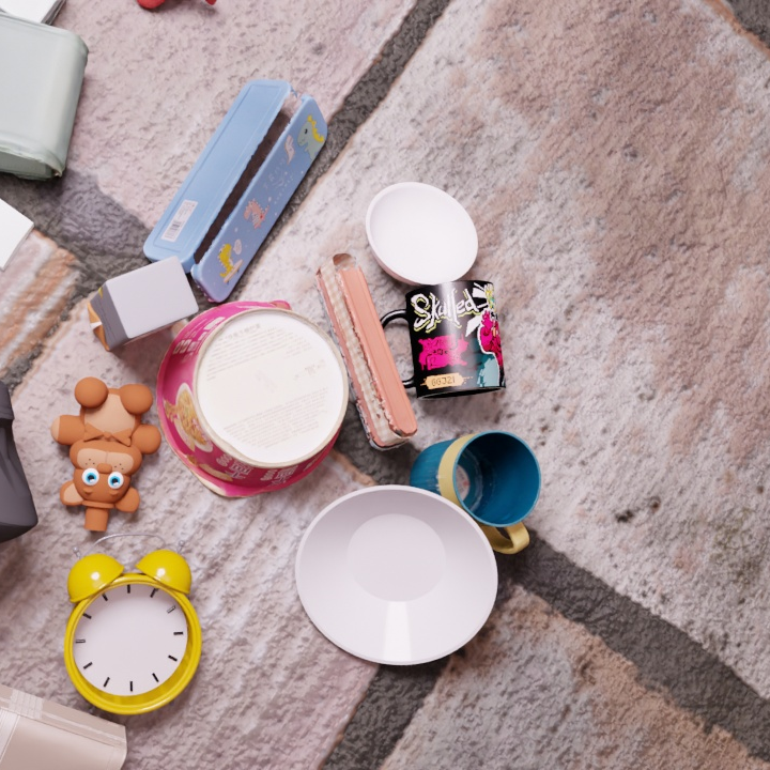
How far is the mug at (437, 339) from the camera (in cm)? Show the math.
Opposite edges: (381, 325), (499, 325)
Physical span ~ 11.0 cm
Apparent span = 499 - 381 = 118 px
Focal length ~ 980 px
Distance = focal length * physical span / apparent span = 980 * 11.0 / 118 = 91.4 cm
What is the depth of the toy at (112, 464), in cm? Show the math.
Opposite edges: (97, 378), (97, 532)
Physical span ~ 13.1 cm
Apparent span = 532 - 378 = 154 px
Distance = focal length * physical span / apparent span = 980 * 13.1 / 154 = 83.4 cm
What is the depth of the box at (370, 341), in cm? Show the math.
Opposite edges: (330, 258), (399, 446)
Physical span ~ 18.4 cm
Apparent span = sqrt((399 - 330)**2 + (446 - 258)**2) = 200 px
Distance = focal length * physical span / apparent span = 980 * 18.4 / 200 = 90.2 cm
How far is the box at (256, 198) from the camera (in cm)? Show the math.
Opposite edges: (310, 96), (192, 281)
Physical span ~ 20.3 cm
Apparent span = sqrt((310 - 192)**2 + (281 - 96)**2) = 219 px
Distance = focal length * physical span / apparent span = 980 * 20.3 / 219 = 90.8 cm
